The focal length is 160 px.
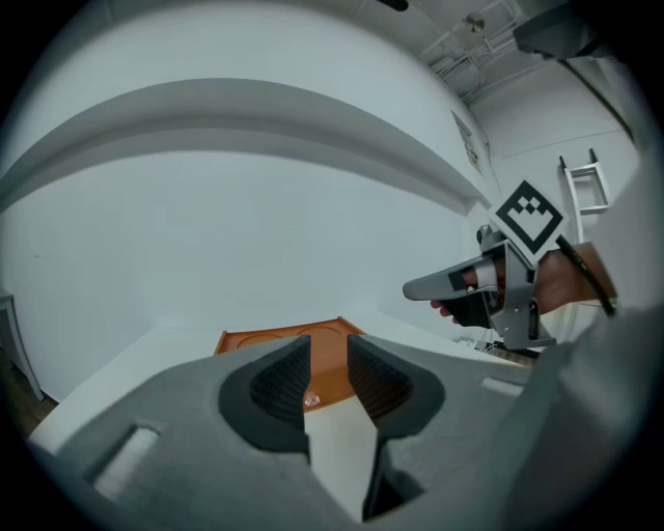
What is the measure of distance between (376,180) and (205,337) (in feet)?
2.56

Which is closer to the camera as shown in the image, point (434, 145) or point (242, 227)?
point (242, 227)

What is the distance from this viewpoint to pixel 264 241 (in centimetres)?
42.8

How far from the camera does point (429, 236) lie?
0.73m

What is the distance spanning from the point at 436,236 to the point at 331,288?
2.168 feet

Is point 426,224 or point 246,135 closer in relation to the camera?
point 246,135

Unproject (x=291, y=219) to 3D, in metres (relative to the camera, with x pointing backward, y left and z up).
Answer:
(-0.458, 0.124, 0.138)

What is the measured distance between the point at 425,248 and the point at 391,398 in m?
0.80

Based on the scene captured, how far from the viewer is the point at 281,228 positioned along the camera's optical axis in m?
0.45

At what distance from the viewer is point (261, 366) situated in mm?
66

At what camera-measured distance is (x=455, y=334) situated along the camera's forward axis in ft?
3.10

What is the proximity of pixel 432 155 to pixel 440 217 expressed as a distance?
35.8 cm

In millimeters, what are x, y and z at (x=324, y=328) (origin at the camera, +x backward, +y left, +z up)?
(-289, 15, -123)

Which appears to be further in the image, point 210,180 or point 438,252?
point 438,252

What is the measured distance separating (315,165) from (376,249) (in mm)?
375

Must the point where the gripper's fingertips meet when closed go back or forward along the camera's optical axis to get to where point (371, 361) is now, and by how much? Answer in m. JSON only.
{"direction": "back", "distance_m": 0.027}

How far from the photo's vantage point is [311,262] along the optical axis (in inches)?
19.26

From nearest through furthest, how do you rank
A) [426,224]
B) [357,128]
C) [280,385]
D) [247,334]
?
[280,385] → [247,334] → [357,128] → [426,224]

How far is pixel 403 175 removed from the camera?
0.65 meters

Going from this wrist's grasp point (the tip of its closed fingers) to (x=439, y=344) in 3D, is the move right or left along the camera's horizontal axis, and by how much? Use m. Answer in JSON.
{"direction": "right", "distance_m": 0.263}

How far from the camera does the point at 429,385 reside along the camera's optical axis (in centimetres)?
4.9

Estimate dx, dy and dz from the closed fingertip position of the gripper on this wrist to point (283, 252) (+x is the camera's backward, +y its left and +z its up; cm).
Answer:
(-34.3, 15.1, 9.0)

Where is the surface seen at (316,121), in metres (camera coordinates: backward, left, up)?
(-0.436, 0.052, 0.504)

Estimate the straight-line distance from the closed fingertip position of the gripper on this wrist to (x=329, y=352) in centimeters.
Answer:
14.4

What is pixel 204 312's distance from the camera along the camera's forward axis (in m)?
0.36

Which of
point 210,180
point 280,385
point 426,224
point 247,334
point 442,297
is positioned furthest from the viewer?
point 426,224

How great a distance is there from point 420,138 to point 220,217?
2.607 feet
